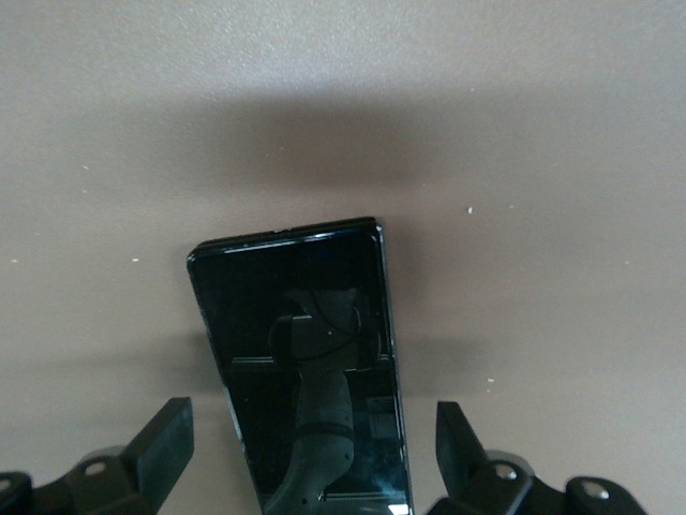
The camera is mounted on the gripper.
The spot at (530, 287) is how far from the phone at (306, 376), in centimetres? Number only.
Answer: 9.7
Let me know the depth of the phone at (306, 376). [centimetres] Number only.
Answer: 16.7
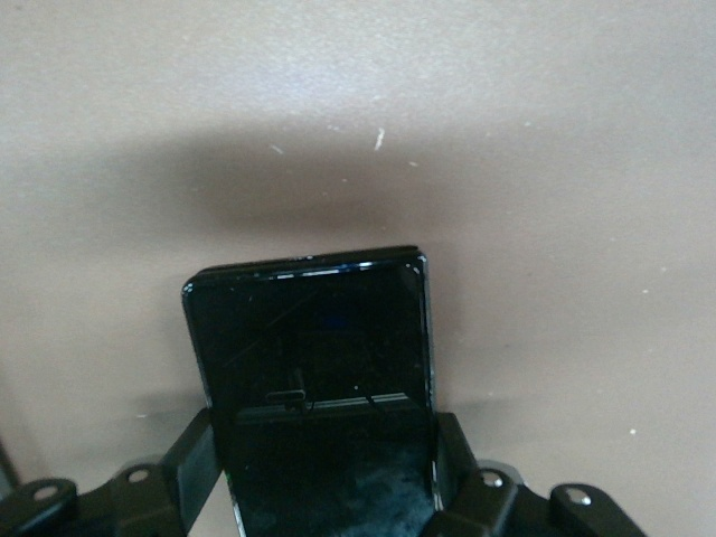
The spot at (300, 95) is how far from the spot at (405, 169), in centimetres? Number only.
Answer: 3.5
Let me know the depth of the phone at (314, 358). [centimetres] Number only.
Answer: 12.8
